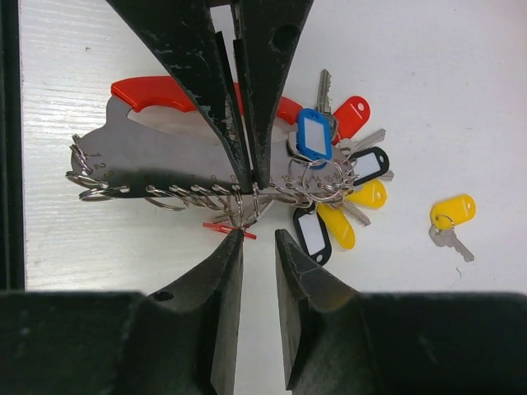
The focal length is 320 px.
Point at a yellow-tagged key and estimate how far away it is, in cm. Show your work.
Location: (449, 213)
Endpoints: (448, 199), (458, 224)
Span in pixels = sqrt((458 - 448)^2 + (224 - 199)^2) = 27 px
Actual span: about 2.1 cm
Distance = focal length * actual span / span in pixels = 320 * 2.1 / 27 = 24.9 cm
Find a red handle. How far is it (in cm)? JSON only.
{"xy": [143, 92], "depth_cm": 16.2}
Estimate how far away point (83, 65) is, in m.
0.182
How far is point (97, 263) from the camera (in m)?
0.181
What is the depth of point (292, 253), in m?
0.109
